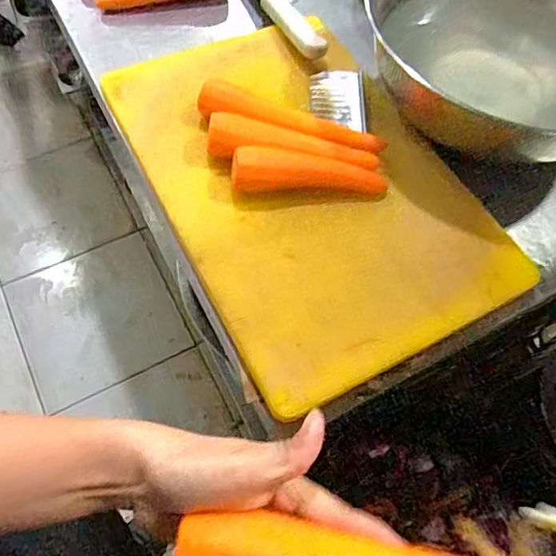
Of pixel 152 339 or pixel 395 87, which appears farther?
pixel 152 339

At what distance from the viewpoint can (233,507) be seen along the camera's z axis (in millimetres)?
272

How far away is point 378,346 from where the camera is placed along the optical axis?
0.45 meters

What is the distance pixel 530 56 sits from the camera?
0.61 m

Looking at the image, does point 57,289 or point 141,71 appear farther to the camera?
point 57,289

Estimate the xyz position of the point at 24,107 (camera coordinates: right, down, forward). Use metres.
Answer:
(-0.866, -0.581, 1.691)

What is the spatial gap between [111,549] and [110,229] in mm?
1114

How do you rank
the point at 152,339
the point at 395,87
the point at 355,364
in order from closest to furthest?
the point at 355,364 → the point at 395,87 → the point at 152,339

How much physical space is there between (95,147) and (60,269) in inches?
17.16

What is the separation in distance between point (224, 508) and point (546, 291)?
41.6 centimetres

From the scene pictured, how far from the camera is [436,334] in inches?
18.52

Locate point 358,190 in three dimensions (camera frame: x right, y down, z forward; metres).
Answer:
(0.086, -0.093, 0.535)

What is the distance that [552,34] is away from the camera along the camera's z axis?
1.949 ft

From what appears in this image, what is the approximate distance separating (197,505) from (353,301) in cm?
25.6

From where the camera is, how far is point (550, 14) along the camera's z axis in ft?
1.94

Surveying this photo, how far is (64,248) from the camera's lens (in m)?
1.49

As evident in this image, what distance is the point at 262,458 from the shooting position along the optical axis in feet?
0.89

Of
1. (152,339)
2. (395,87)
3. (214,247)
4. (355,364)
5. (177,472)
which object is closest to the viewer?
(177,472)

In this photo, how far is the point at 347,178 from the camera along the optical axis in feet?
1.76

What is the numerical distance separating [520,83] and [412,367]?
1.285 feet

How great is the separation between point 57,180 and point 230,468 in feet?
5.02

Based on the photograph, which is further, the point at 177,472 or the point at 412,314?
the point at 412,314

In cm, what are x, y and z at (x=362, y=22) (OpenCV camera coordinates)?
(12.0, -36.5, 71.1)
